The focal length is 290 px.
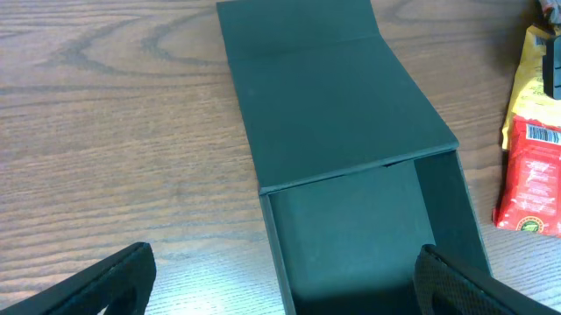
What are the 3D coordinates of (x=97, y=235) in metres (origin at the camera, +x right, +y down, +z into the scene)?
(-0.201, 0.085, 0.307)

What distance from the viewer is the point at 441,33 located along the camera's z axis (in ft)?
1.263

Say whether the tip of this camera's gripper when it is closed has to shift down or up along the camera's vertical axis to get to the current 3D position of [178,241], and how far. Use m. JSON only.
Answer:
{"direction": "down", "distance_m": 0.059}

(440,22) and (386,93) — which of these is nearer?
(386,93)

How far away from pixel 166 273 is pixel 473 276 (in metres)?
0.313

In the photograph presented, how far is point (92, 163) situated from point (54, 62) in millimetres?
126

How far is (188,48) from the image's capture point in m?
0.343

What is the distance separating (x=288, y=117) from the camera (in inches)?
11.78

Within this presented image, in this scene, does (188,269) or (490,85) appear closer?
(188,269)

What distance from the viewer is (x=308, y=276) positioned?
0.325m

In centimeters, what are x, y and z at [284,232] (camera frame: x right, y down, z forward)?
(0.2, 8.6, 32.8)

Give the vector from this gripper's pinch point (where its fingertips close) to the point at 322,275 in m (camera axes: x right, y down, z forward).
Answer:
(0.046, 0.102, 0.231)

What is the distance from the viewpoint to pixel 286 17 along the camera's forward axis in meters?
0.362

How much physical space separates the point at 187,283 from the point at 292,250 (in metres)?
0.121

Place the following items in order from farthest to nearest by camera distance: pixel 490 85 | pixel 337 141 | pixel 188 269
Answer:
pixel 490 85 > pixel 188 269 > pixel 337 141

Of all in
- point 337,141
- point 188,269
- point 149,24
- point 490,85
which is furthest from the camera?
point 490,85

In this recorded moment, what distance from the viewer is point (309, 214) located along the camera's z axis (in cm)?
33.4

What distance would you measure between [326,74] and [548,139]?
279 millimetres

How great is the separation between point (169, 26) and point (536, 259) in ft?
1.794

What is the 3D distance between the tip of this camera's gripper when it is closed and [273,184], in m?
0.160

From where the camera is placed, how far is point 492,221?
36.0 cm

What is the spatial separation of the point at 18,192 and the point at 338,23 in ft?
1.382

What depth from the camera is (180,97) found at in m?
0.335

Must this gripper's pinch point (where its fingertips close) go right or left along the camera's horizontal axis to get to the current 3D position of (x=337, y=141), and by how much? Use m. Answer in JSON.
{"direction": "right", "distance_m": 0.055}

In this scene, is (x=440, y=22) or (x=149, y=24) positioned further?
(x=440, y=22)

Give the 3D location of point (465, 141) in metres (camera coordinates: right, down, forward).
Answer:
(0.239, -0.021, 0.370)

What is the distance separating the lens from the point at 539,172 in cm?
34.0
